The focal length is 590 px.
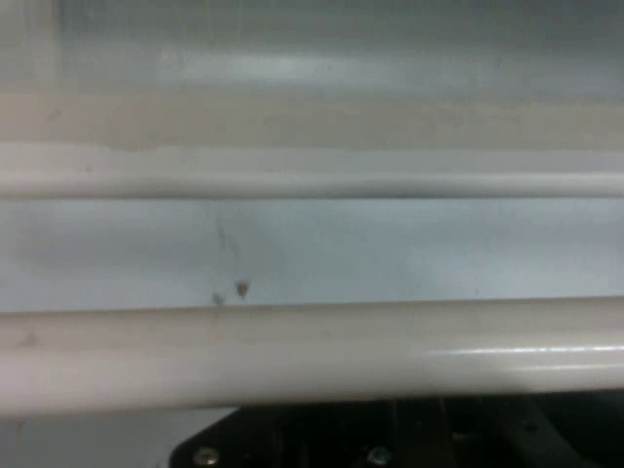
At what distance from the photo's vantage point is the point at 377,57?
13.11 inches

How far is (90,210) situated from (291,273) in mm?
98

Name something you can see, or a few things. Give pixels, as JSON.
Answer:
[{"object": "handle", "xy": [312, 352]}]

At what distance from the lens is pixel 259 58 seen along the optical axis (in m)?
0.323

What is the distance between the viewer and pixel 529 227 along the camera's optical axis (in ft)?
0.994

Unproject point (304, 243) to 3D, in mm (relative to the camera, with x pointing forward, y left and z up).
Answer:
(284, 4, -5)

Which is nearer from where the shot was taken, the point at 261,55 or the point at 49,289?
the point at 49,289

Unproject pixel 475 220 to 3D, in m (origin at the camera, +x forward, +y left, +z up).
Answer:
(0.300, -0.083, 0.006)

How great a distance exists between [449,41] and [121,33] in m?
0.183

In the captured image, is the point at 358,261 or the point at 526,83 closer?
the point at 358,261

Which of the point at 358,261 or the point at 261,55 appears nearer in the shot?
the point at 358,261

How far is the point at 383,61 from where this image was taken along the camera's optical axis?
1.090 feet

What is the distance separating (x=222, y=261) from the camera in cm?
27.5

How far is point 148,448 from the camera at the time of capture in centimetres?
23.7

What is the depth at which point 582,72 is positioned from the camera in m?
0.348

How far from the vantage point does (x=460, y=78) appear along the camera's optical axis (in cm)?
33.6

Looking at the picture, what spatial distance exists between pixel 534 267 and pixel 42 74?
0.265m

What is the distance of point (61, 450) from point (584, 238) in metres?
0.261
